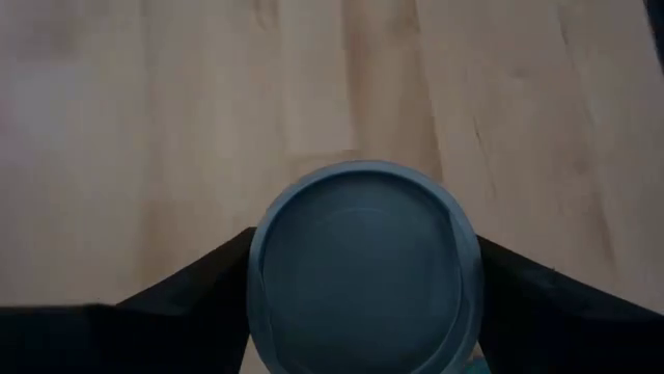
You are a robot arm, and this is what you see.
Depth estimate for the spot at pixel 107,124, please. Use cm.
I'd say 21.4 centimetres.

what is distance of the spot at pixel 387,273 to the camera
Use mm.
Estimated at 97 millimetres.

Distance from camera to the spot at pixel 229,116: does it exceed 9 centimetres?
Yes.

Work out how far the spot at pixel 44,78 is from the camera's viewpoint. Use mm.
Depth: 220 millimetres.

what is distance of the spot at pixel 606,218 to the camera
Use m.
It's about 0.201 metres away.

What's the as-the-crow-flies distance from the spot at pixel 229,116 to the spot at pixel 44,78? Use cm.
approx 12.9 centimetres

